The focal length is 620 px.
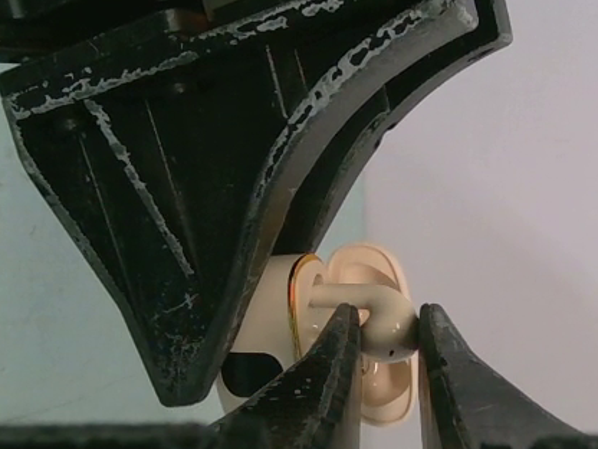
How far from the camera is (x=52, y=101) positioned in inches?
5.35

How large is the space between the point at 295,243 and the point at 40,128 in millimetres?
65

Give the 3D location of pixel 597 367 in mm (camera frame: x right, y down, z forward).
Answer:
(337, 162, 655)

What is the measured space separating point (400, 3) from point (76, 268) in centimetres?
40.5

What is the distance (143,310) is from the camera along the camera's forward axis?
15.7cm

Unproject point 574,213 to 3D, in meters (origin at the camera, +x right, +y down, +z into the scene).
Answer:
(0.319, -0.013, 0.680)

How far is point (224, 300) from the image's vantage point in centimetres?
14.5

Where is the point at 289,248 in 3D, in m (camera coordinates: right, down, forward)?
(-0.002, 0.006, 0.167)

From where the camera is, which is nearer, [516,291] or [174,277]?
[174,277]

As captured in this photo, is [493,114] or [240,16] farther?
[493,114]

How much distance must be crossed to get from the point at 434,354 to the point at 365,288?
0.153 feet

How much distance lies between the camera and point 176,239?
0.145m

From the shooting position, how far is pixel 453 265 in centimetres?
75.9

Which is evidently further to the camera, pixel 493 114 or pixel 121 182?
pixel 493 114

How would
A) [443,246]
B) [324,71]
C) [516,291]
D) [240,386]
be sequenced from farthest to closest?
[443,246] → [516,291] → [240,386] → [324,71]

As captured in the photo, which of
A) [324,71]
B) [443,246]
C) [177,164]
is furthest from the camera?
[443,246]

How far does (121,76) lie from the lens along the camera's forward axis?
12.6 cm

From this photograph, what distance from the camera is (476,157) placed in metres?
0.751

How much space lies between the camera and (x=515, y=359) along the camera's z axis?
0.708 meters

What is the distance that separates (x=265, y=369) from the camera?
0.510ft

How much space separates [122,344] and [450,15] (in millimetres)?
440

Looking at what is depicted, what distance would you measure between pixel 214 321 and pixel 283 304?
0.016 metres

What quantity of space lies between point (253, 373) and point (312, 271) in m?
0.029
